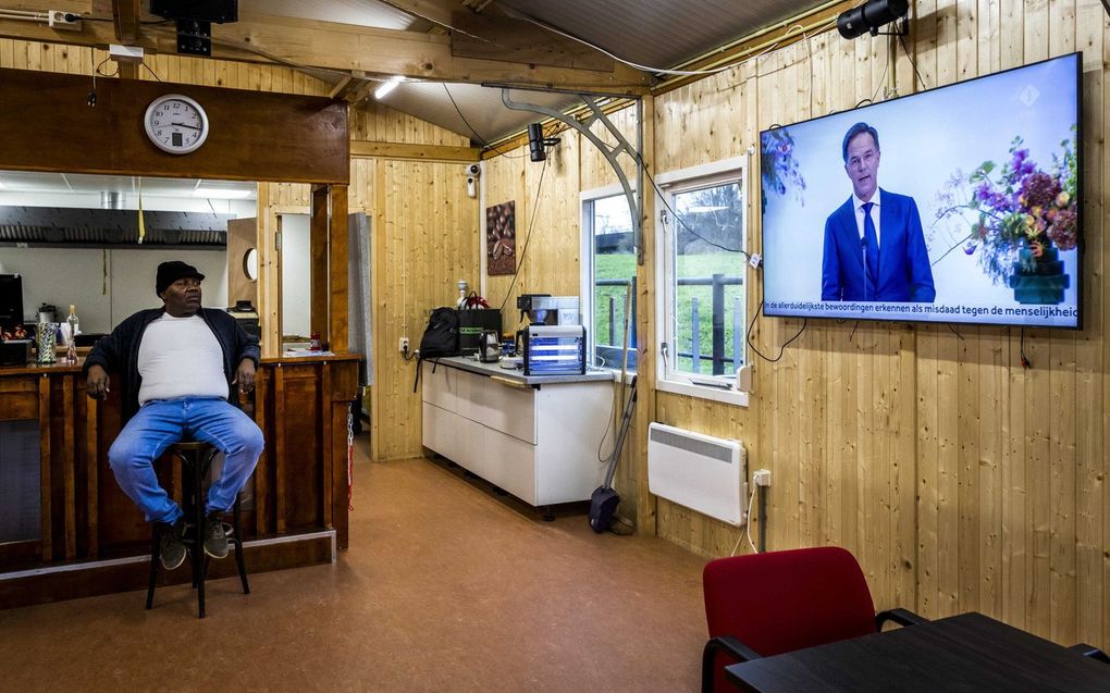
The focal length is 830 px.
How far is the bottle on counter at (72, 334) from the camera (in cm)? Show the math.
Edge pixels: (74, 305), (71, 365)
True size ~ 30.7 cm
Size in the image = sqrt((74 - 71)**2 + (365 - 305)**2) = 60 px
Depth = focal length * true size / size in the image = 830 * 30.7 / 60 = 424.7 cm
